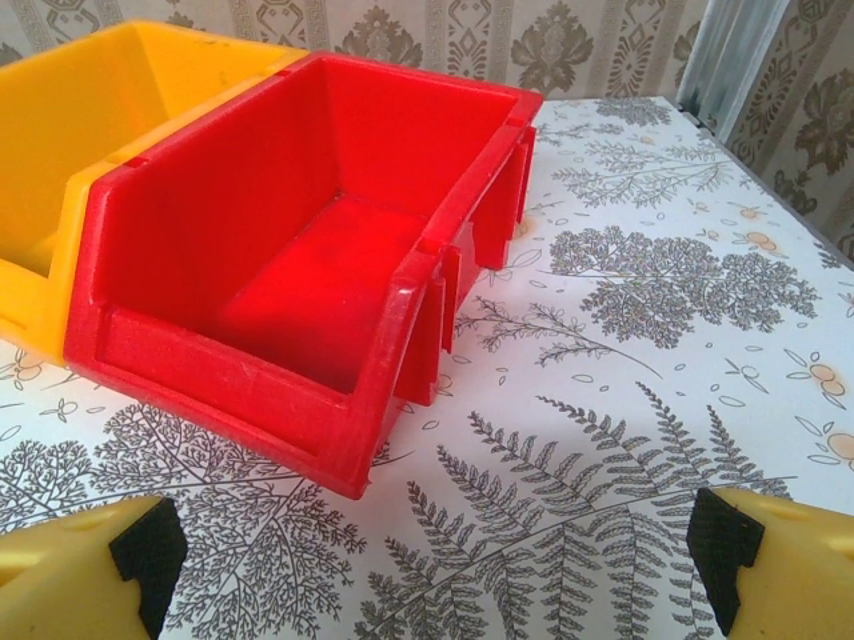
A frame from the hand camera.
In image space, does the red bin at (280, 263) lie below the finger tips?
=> No.
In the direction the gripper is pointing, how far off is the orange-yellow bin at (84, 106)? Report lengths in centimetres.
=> It's 22.6 cm.
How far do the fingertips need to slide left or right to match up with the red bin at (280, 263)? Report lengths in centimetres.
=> 7.5 cm to the left, more or less.
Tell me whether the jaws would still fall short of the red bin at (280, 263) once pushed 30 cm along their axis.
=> No.
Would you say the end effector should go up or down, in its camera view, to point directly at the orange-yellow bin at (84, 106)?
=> In the picture, up.
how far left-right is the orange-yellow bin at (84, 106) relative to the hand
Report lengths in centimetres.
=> Probably 18.2 cm to the left.
